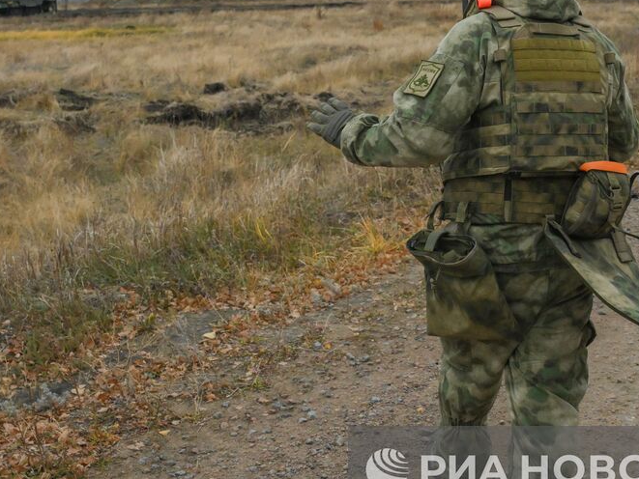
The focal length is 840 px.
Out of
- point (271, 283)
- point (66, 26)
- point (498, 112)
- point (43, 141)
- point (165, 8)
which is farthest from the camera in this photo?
point (165, 8)

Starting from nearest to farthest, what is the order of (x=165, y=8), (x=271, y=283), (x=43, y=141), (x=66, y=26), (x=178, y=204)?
1. (x=271, y=283)
2. (x=178, y=204)
3. (x=43, y=141)
4. (x=66, y=26)
5. (x=165, y=8)

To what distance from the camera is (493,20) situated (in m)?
2.44

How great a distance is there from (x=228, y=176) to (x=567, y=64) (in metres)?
6.56

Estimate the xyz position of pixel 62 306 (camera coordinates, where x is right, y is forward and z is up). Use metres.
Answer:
(-1.53, 5.09, -0.39)

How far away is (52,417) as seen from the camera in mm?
3988

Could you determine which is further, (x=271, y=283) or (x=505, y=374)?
(x=271, y=283)

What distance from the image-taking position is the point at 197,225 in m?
6.19

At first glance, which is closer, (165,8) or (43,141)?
(43,141)

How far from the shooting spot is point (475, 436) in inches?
116

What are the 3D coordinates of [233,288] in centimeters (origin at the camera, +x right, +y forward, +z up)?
(-55, 541, -31)

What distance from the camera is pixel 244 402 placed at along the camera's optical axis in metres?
4.06

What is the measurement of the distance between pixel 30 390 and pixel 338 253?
2433mm

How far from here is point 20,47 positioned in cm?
2614

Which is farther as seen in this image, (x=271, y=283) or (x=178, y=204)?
(x=178, y=204)

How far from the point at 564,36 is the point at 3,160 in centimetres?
959

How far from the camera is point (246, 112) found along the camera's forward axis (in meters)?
13.4

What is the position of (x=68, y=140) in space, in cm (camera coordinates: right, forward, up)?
(-351, 1180, 140)

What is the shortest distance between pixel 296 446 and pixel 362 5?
53.7m

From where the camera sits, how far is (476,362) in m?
2.68

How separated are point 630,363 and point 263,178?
4.46 metres

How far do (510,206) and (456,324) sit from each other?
1.30 ft

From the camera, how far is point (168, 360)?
4451mm
